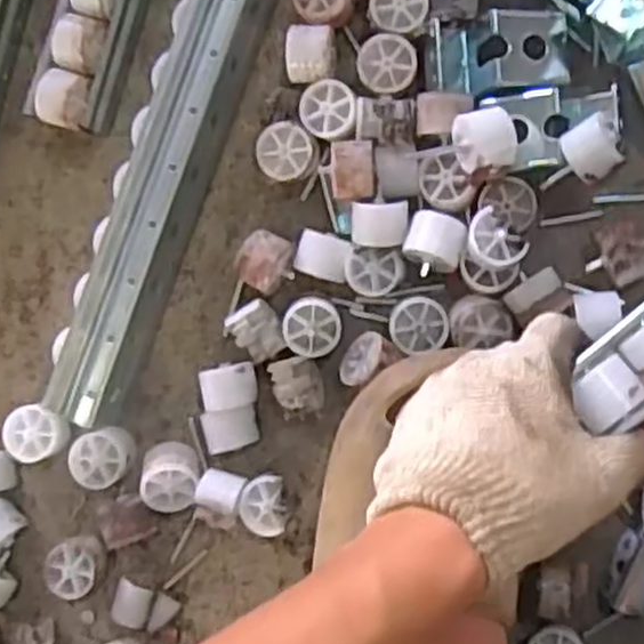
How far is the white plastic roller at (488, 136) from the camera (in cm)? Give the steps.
Opposite edges: (451, 138), (518, 138)
Physical size ≈ 3.9 cm
Apparent size = 518 − 451 = 67 px
Focal length ≈ 870 px
Distance = focal length × physical size / apparent size = 870 × 3.9 / 67 = 50.6 cm
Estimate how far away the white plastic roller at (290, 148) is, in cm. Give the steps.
Opposite edges: (254, 151), (318, 151)
Physical size ≈ 4.0 cm
Apparent size = 318 − 254 = 64 px
Distance = focal length × physical size / apparent size = 870 × 4.0 / 64 = 54.4 cm
